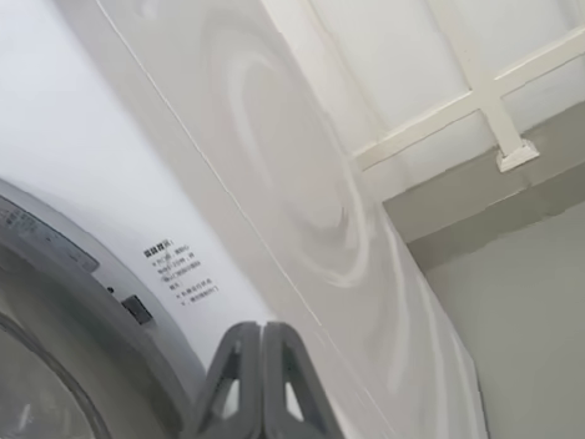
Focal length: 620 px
Query: Report the depth value at the surface at (573, 255).
Result: around 101.3 centimetres
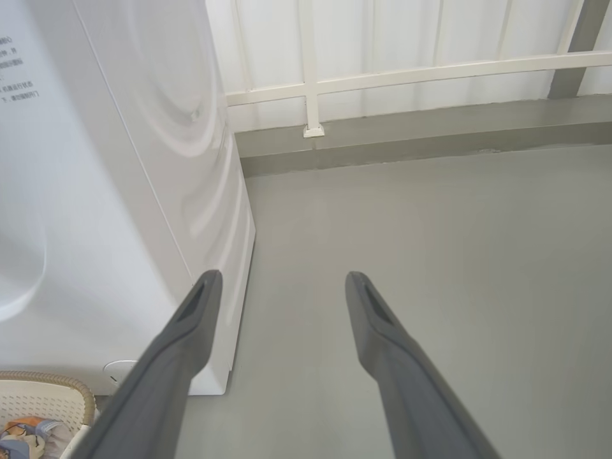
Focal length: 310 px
Query: Report the depth value at the surface at (408, 145).
Result: around 104.7 centimetres
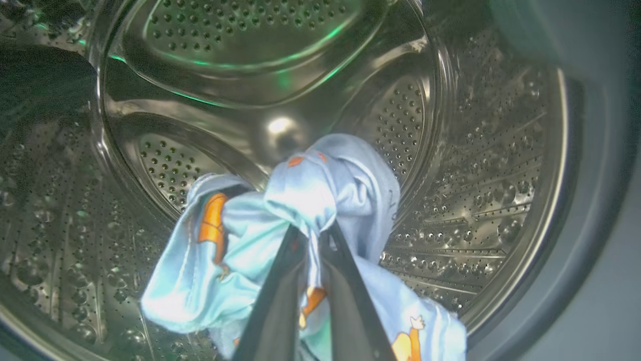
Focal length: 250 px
Query: Report the depth value at the surface at (340, 125).
Result: around 35.1 centimetres
